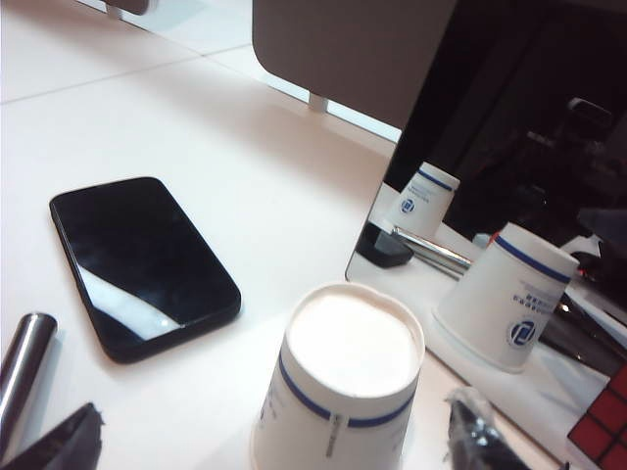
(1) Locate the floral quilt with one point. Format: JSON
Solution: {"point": null}
